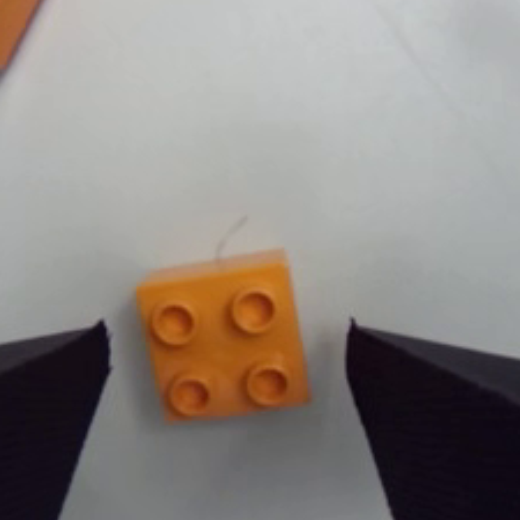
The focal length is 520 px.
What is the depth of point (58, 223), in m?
0.12
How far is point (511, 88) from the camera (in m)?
0.11
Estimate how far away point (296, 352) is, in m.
0.10
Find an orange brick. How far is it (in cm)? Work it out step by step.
Position in the image: (218, 313)
Opposite edges: (150, 351), (296, 325)
Size in the image = √((296 − 150)² + (351 − 325)²) = 148 px
Physical size ≈ 3.0 cm
Depth = focal length × physical size ÷ size in the image = 520 × 3.0 ÷ 148 = 10.5 cm
